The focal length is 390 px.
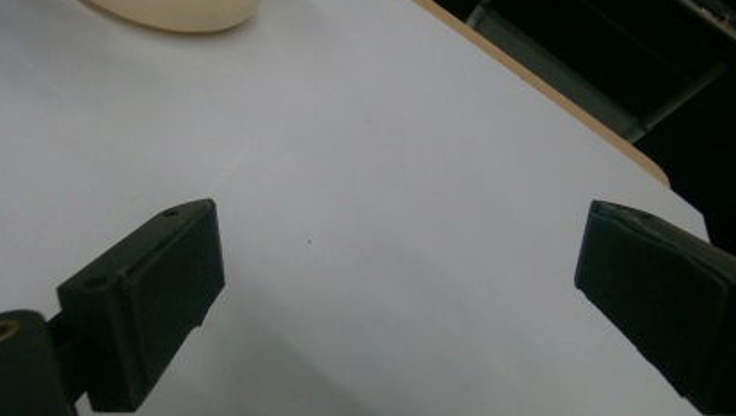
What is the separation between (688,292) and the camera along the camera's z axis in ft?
0.219

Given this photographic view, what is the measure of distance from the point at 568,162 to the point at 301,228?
0.711 feet

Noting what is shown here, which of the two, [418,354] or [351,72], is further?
[351,72]

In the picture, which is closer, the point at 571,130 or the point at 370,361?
the point at 370,361

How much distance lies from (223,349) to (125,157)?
0.080 meters

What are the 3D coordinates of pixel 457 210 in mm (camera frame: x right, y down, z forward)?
(46, 1, 199)

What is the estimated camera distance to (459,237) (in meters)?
0.188

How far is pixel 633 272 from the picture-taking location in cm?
7.8

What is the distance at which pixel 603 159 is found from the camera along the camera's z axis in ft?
1.008

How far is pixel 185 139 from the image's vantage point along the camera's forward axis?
0.512 ft

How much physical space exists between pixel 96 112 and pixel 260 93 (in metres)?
0.070

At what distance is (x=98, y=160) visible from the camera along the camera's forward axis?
0.444 feet

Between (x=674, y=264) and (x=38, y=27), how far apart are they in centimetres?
22.9

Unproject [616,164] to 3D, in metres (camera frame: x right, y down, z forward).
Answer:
(0.202, -0.035, 0.312)

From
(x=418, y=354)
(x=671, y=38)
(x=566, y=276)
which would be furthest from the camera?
(x=671, y=38)

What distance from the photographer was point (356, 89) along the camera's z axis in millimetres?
225

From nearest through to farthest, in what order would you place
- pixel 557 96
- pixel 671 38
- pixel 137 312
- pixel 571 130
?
pixel 137 312
pixel 571 130
pixel 557 96
pixel 671 38

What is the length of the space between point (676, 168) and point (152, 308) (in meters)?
2.105

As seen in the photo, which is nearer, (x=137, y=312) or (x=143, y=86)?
(x=137, y=312)

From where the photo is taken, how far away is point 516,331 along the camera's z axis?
0.167 metres

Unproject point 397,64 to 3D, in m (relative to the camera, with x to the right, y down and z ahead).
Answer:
(0.020, -0.098, 0.263)

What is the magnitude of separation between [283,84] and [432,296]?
5.13 inches

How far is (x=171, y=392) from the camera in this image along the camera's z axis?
0.105 meters
